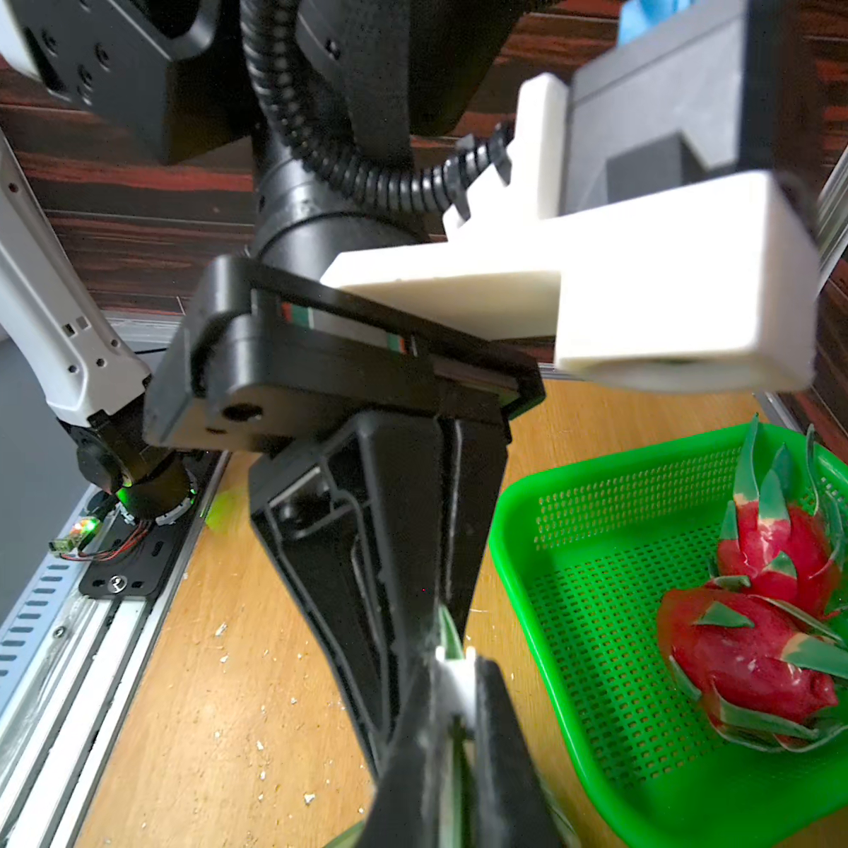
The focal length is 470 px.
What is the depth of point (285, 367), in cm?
8.7
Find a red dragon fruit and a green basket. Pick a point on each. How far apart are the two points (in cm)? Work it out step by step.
Red dragon fruit: at (755, 661), depth ≈ 33.7 cm
Green basket: at (604, 531), depth ≈ 50.1 cm
Gap in the image plane ≈ 7.1 cm
Depth gap = 50.1 − 33.7 = 16.4 cm
Total distance = √(gap in the image plane² + depth gap²) = √(7.1² + 16.4²) = 17.9 cm
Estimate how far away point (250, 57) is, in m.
0.114
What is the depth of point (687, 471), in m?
0.494
